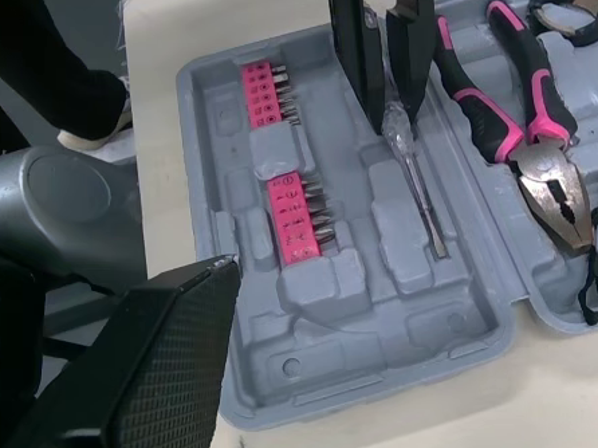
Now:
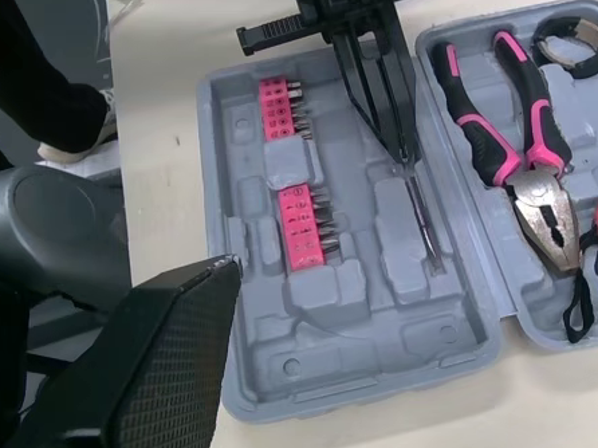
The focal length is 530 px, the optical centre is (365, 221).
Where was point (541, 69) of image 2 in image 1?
[539, 37]
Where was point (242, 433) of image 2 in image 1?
[240, 439]
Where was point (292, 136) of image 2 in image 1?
[280, 122]
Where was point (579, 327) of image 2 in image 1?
[597, 308]
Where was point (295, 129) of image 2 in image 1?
[282, 115]
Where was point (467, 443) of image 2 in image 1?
[483, 438]
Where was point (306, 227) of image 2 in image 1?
[298, 217]
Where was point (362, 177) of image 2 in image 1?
[356, 161]
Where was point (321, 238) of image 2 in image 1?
[315, 228]
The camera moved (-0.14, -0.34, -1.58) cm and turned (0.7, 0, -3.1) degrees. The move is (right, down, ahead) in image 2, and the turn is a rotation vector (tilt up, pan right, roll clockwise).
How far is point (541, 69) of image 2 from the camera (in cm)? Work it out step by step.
Match in image 1: (539, 37)
Lens distortion: small
Without the rotation = (539, 37) rotated by (-0.7, 0, 3.1) degrees = (548, 54)
Parallax in y = 54 - 69 = -15 px
Pixels from centre = 54 - 221 = -167 px
Depth = (focal length · move down - pixels from centre · move ahead) / parallax = (530 · (-0.34) - (-167) · (-1.58)) / (-15) = (-180.2 - 263.86) / (-15) = -444.06 / (-15) = 29.6 cm
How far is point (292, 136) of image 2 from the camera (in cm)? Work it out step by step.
Match in image 1: (280, 122)
Lens distortion: small
Without the rotation = (280, 122) rotated by (-0.7, 0, 3.1) degrees = (285, 124)
Parallax in y = 124 - 136 = -12 px
Pixels from centre = 124 - 221 = -97 px
Depth = (focal length · move down - pixels from centre · move ahead) / parallax = (530 · (-0.34) - (-97) · (-1.58)) / (-12) = (-180.2 - 153.26) / (-12) = -333.46 / (-12) = 27.8 cm
